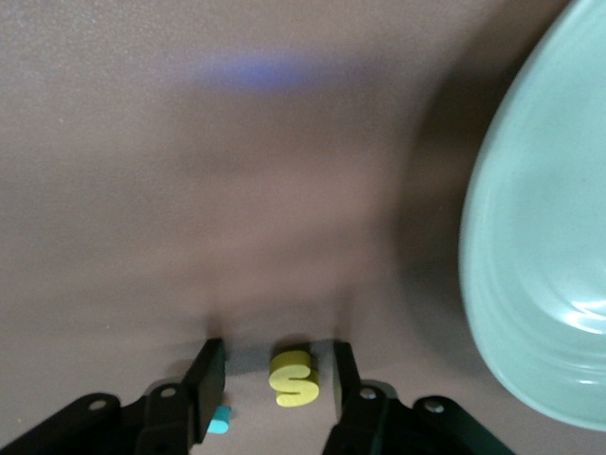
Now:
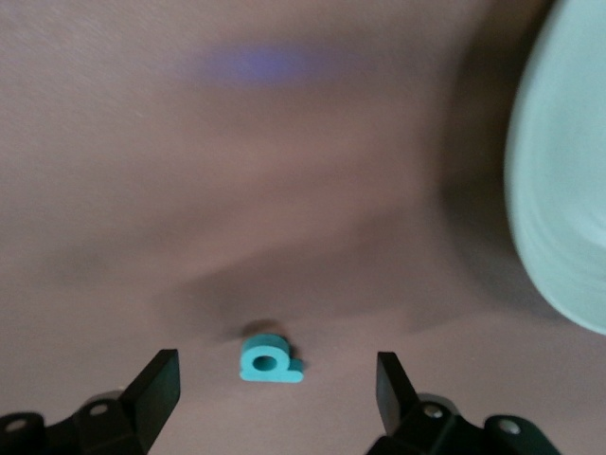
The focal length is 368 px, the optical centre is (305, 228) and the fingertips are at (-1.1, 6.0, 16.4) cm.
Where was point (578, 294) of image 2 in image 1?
[528, 369]
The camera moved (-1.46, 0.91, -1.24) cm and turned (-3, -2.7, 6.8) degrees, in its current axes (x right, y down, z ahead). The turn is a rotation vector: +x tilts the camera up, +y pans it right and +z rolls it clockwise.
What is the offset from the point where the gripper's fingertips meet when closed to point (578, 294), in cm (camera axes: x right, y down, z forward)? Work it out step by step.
Match in image 1: (528, 369)
Lens distortion: small
Corrected for the turn = (528, 369) rotated by (3, 2.7, -6.8) degrees = (563, 323)
Shift in y = 323 − 294 = 29 px
Pixels from centre = 323 − 228 = 95 px
Depth = (focal length × move down − pixels from centre × move ahead) ÷ shift = (368 × 0.91 − 95 × (-1.24)) ÷ 29 = (334.88 − (-117.8)) ÷ 29 = 452.68 ÷ 29 = 15.6 cm
Right of the camera = (x − centre x) × depth ÷ focal length = (578 − 305) × 15.6 ÷ 368 = 11.6 cm
Down from the camera = (y − centre y) × depth ÷ focal length = (294 − 228) × 15.6 ÷ 368 = 2.8 cm
Offset = (right, down, depth) − fingertips = (11.6, 2.8, 15.6) − (-1.1, 6.0, 16.4) = (12.7, -3.2, -0.8) cm
If I closed now, would that point be between the fingertips? no
